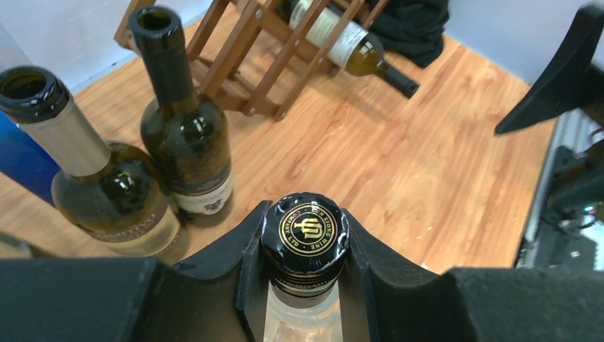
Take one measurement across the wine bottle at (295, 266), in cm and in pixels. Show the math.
True span ≈ 2.6 cm
Endpoints: (269, 267), (343, 266)
Span in the image = √((343 − 269)² + (267 − 266)²) = 74 px
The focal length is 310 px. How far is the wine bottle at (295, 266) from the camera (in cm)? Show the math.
Depth = focal length × true span ÷ span in the image = 310 × 2.6 ÷ 74 = 10.9 cm
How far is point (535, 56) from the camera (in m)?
0.72
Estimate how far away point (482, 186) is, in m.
0.54
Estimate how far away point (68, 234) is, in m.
0.38
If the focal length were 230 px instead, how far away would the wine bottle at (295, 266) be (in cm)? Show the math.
Depth = focal length × true span ÷ span in the image = 230 × 2.6 ÷ 74 = 8.1 cm
